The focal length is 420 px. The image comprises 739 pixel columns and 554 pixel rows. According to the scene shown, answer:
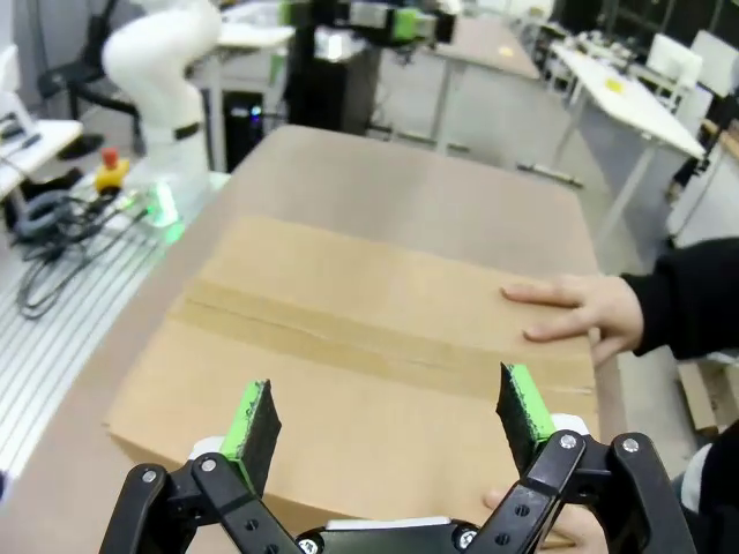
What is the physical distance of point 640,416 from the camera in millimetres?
1434

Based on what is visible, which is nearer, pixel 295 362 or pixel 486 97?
pixel 295 362

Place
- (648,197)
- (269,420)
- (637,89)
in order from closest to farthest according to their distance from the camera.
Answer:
(269,420), (637,89), (648,197)

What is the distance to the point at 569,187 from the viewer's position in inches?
100.11

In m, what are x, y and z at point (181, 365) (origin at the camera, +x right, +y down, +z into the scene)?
(-0.135, 0.055, 0.278)

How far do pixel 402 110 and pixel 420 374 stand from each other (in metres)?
2.986

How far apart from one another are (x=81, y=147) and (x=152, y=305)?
2.683 metres

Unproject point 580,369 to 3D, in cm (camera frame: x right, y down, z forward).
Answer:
(17.5, 6.8, 31.7)

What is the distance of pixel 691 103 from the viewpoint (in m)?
3.195

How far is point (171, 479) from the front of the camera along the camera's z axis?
3.61 inches

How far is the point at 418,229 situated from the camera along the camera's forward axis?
23.37 inches

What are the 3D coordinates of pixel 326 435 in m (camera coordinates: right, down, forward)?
(-0.028, 0.094, 0.256)

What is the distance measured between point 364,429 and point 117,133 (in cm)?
301.3

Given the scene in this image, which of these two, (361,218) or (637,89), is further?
(637,89)

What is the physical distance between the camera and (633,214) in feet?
8.008

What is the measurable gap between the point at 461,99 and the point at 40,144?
129.08 inches

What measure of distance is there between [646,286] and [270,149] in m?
0.618

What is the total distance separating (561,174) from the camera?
2582mm

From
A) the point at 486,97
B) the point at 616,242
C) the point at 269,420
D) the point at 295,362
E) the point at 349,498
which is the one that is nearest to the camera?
the point at 269,420

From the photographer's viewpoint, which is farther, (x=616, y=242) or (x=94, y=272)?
(x=616, y=242)

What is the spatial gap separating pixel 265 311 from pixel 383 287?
10.2cm

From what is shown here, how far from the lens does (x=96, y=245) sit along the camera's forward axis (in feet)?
2.190

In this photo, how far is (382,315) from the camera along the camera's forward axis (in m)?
0.335
